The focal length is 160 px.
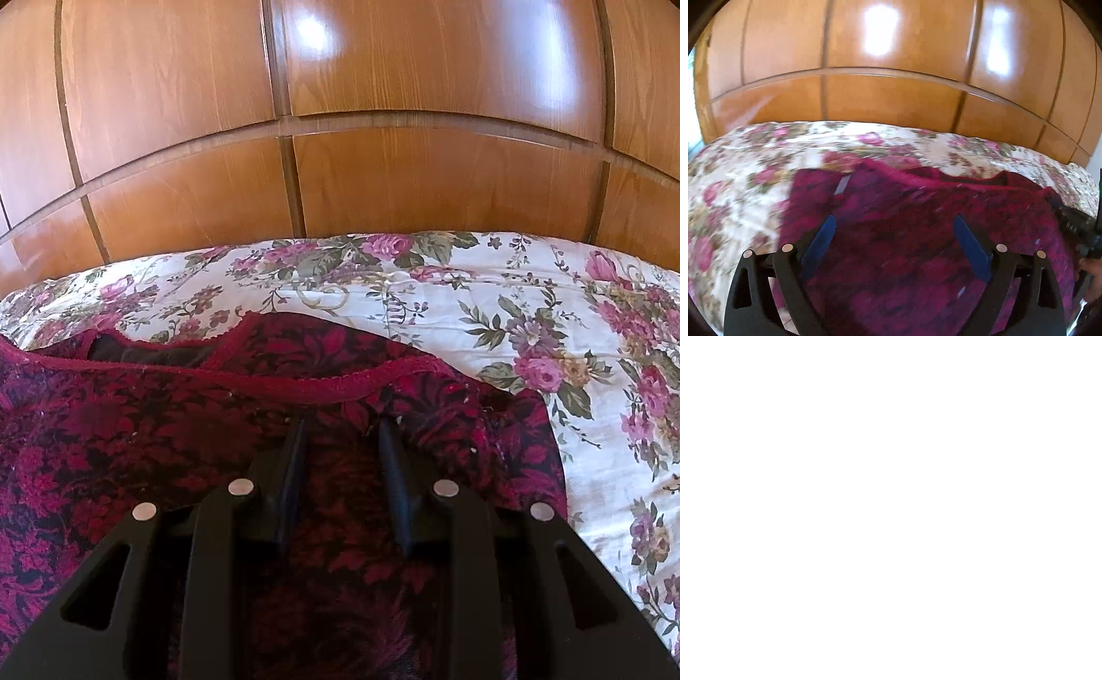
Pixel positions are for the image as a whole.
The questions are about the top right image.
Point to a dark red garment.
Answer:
(908, 232)

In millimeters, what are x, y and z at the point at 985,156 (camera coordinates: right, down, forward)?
(213, -39, 331)

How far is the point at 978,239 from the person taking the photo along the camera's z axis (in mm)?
79

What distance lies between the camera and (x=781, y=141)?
30.2cm

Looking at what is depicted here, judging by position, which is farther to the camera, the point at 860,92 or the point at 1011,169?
the point at 860,92

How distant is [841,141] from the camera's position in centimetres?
31.7

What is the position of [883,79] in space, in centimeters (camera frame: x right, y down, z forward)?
(-2.8, -24.4, 36.4)

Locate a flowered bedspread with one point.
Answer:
(740, 168)

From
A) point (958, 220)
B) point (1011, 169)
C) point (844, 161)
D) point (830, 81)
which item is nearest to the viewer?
point (958, 220)

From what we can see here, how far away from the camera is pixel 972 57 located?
11.87 inches

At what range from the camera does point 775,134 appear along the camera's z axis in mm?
328

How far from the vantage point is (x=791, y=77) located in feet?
1.115

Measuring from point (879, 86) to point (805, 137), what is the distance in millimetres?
228

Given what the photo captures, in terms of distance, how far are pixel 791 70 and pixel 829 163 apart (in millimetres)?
360

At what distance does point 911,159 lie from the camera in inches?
11.05

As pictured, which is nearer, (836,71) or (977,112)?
(836,71)

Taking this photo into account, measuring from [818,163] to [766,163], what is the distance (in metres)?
0.111

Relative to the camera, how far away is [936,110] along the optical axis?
1.355ft

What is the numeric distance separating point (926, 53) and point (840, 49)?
0.223 m
